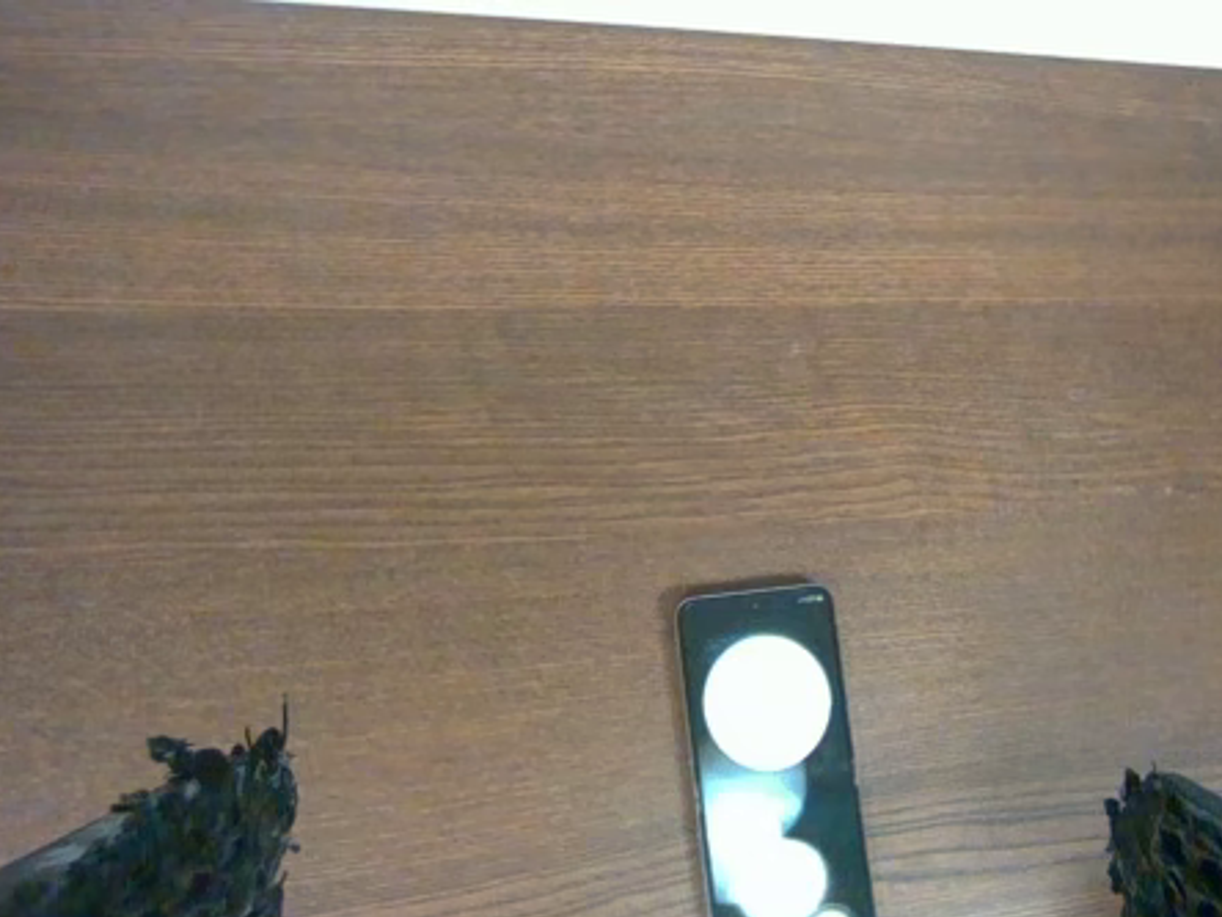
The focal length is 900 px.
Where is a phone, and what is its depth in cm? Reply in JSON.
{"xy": [769, 733], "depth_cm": 38.3}
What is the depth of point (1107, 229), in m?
0.48
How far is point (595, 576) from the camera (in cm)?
38.5
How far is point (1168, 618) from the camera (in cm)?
44.5
